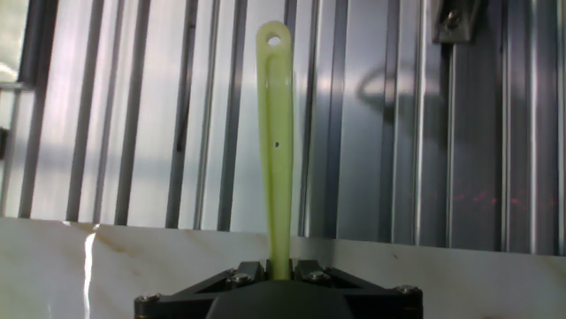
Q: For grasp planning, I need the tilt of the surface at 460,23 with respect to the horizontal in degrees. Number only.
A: 17
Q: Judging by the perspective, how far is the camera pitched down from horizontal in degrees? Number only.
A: 82
